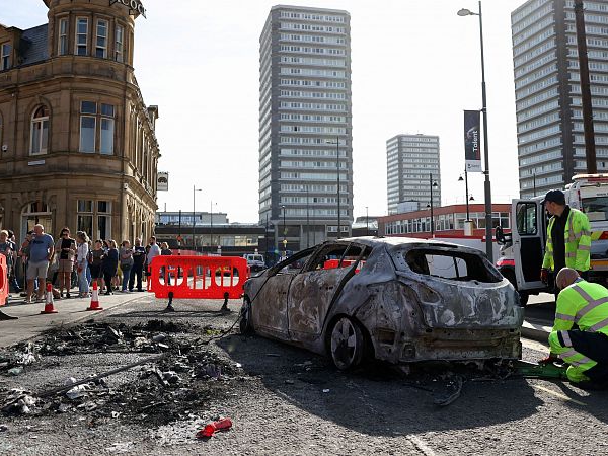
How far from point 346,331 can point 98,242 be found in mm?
12287

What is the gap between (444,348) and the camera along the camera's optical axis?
454 centimetres

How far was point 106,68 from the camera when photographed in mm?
23332

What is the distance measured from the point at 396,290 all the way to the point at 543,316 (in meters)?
6.77

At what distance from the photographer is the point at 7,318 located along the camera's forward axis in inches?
351

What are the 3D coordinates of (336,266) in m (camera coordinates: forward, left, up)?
(5.63, -0.38, -0.43)

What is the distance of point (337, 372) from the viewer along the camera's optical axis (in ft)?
16.4

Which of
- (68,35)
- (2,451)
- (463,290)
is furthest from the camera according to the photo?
(68,35)

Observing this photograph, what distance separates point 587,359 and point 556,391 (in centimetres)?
43

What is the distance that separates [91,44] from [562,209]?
23.0m

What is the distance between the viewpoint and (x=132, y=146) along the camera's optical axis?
25971 millimetres

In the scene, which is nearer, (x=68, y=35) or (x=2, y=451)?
(x=2, y=451)

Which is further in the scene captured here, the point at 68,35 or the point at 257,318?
the point at 68,35

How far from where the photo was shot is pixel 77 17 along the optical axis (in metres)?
23.2

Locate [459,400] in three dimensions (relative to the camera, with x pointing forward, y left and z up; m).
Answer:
(4.10, -1.29, -1.43)

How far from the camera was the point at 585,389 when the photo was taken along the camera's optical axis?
4.51 metres

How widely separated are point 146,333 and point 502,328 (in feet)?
15.7

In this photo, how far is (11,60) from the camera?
25.0 metres

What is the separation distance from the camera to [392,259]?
4898 millimetres

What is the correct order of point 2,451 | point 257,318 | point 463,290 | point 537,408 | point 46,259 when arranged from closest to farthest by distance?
point 2,451, point 537,408, point 463,290, point 257,318, point 46,259

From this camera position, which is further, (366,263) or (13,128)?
(13,128)

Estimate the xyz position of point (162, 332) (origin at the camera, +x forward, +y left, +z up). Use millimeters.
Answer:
(7289, 2079, -1545)

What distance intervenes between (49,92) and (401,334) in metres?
23.7
